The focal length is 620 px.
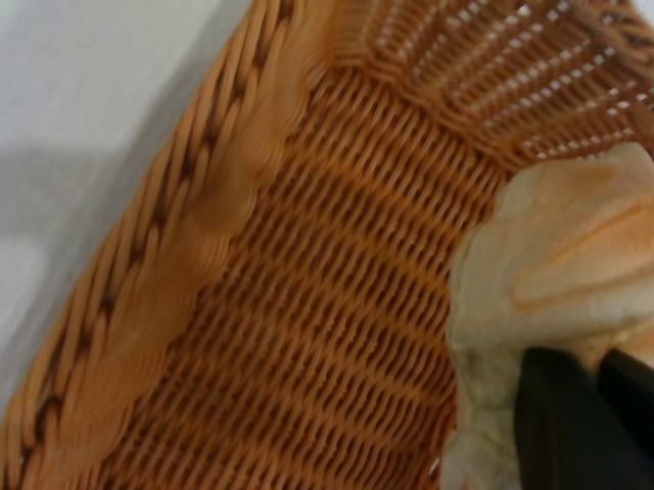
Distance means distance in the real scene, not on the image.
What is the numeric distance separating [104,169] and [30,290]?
0.053m

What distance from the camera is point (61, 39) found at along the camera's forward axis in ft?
0.777

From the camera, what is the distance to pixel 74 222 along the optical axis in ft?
0.791

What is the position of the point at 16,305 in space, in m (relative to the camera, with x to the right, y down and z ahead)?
(-0.117, 0.020, 0.234)

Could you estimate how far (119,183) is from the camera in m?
0.247

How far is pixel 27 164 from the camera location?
234mm

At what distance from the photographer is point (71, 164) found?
0.240m

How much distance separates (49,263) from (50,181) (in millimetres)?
31

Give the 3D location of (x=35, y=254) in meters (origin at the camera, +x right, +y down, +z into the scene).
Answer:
(-0.112, 0.001, 0.236)

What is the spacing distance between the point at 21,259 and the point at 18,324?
0.079ft

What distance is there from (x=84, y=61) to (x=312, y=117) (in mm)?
89

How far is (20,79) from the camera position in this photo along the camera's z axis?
9.12 inches

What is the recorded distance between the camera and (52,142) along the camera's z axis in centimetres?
23.7

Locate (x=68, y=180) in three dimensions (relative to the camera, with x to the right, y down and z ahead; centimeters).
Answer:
(-10.1, -2.8, 24.0)

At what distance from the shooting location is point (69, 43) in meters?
0.238

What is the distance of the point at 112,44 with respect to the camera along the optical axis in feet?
0.801

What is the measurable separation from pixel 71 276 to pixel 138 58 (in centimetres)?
8.9
